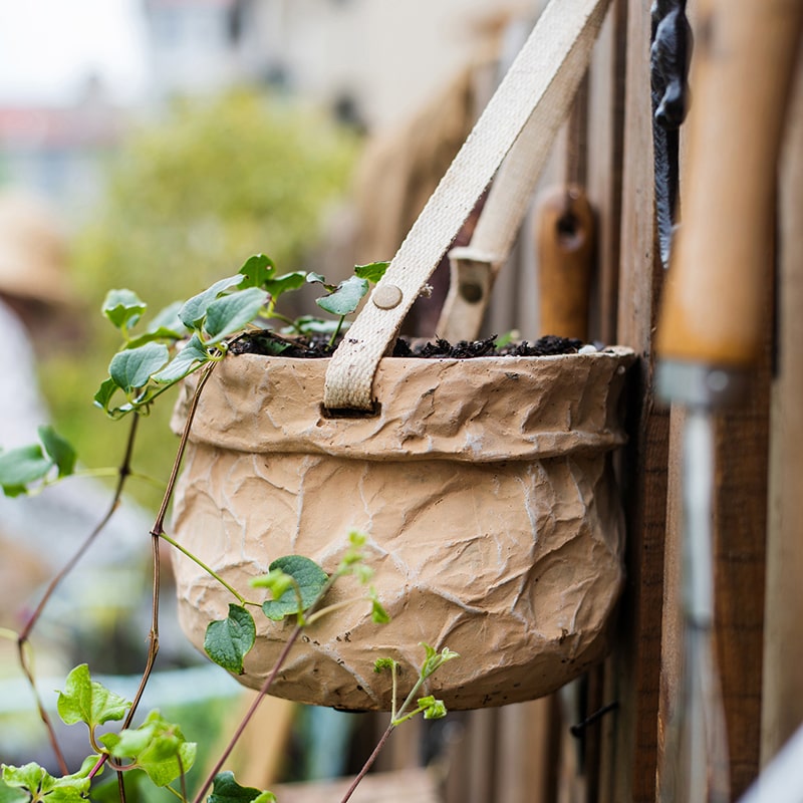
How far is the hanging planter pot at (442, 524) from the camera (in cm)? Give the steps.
Endpoints: (172, 527), (625, 527)
Real size ≈ 26.0 cm
Apparent size = 625 - 172 = 453 px
Focal length ≈ 870 px
Distance from the camera = focal length * real size / apparent size = 870 * 26.0 / 453 = 49.9 cm
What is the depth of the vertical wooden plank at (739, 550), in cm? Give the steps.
Endpoints: (745, 396), (733, 799)
Real size ≈ 20.1 cm
Apparent size = sqrt((745 - 733)^2 + (799 - 396)^2) = 403 px
Distance from the camera = focal length * real size / apparent size = 870 * 20.1 / 403 = 43.4 cm
